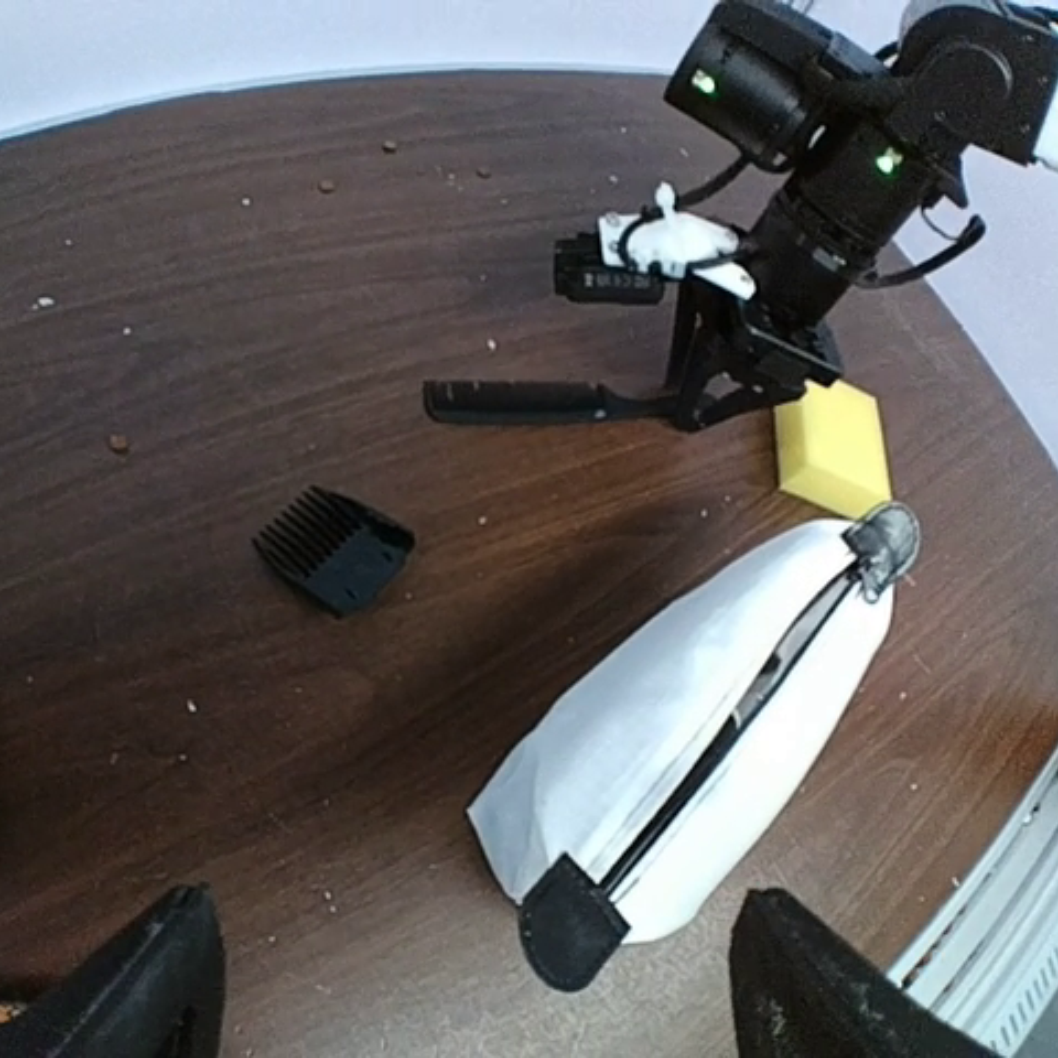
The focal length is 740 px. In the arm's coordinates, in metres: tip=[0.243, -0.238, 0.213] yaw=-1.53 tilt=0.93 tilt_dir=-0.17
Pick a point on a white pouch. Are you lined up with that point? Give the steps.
White pouch: pixel (664, 761)
Spot straight below the gripper: (338, 912)
Offset right in the picture ≈ 0.089 m
Offset up in the picture ≈ 0.047 m
Picture right, in the arm's axes = (cos(yaw), sin(yaw)) = (cos(-1.53), sin(-1.53)) = (0.041, -0.999)
Picture up, in the arm's axes = (-sin(yaw), cos(yaw)) = (0.999, 0.041)
Move = offset right × picture right + offset up × picture up = 0.089 × (0.041, -0.999) + 0.047 × (0.999, 0.041) = (0.051, -0.087) m
Target = tip + move = (0.243, -0.238) + (0.051, -0.087) = (0.294, -0.325) m
Length of the move = √(0.051² + (-0.087)²) = 0.101 m
Lined up (within 0.02 m)? 0.101 ≥ 0.02, so no
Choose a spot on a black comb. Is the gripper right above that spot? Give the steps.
Black comb: pixel (331, 545)
Spot straight below the gripper: (338, 912)
Offset right in the picture ≈ -0.014 m
Offset up in the picture ≈ 0.157 m
Picture right, in the arm's axes = (cos(yaw), sin(yaw)) = (cos(-1.53), sin(-1.53)) = (0.041, -0.999)
Picture up, in the arm's axes = (-sin(yaw), cos(yaw)) = (0.999, 0.041)
Move = offset right × picture right + offset up × picture up = -0.014 × (0.041, -0.999) + 0.157 × (0.999, 0.041) = (0.156, 0.020) m
Target = tip + move = (0.243, -0.238) + (0.156, 0.020) = (0.399, -0.218) m
Length of the move = √(0.156² + 0.020²) = 0.157 m
Lined up (within 0.02 m)? 0.157 ≥ 0.02, so no
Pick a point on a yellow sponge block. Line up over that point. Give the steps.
Yellow sponge block: pixel (832, 450)
Spot straight below the gripper: (338, 912)
Offset right in the picture ≈ 0.270 m
Offset up in the picture ≈ 0.250 m
Picture right, in the arm's axes = (cos(yaw), sin(yaw)) = (cos(-1.53), sin(-1.53)) = (0.041, -0.999)
Picture up, in the arm's axes = (-sin(yaw), cos(yaw)) = (0.999, 0.041)
Move = offset right × picture right + offset up × picture up = 0.270 × (0.041, -0.999) + 0.250 × (0.999, 0.041) = (0.261, -0.259) m
Target = tip + move = (0.243, -0.238) + (0.261, -0.259) = (0.504, -0.497) m
Length of the move = √(0.261² + (-0.259)²) = 0.368 m
Lined up before moving (within 0.02 m)? 0.368 ≥ 0.02, so no
